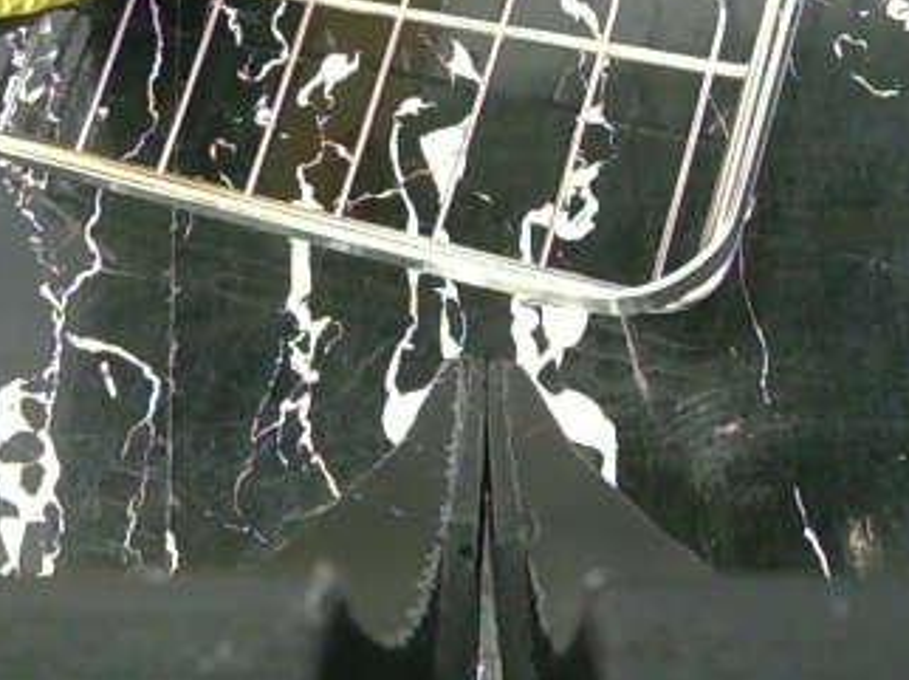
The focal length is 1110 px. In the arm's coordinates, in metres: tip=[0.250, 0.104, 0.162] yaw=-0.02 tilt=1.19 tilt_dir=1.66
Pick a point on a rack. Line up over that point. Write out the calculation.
Rack: at (470, 38)
Where the gripper would land: (654, 488)
Gap right in the image ≈ -0.048 m
Gap up in the image ≈ 0.135 m
Image right, in the arm's axes = (cos(yaw), sin(yaw)) = (cos(-0.02), sin(-0.02)) = (1.000, -0.020)
Image up, in the arm's axes = (-sin(yaw), cos(yaw)) = (0.020, 1.000)
Move = gap right × image right + gap up × image up = -0.048 × (1.000, -0.020) + 0.135 × (0.020, 1.000) = (-0.045, 0.136) m
New position = tip + move = (0.250, 0.104) + (-0.045, 0.136) = (0.205, 0.240) m
Length of the move = √((-0.045)² + 0.136²) = 0.143 m
Lined up to begin with (within 0.02 m)? 0.143 ≥ 0.02, so no
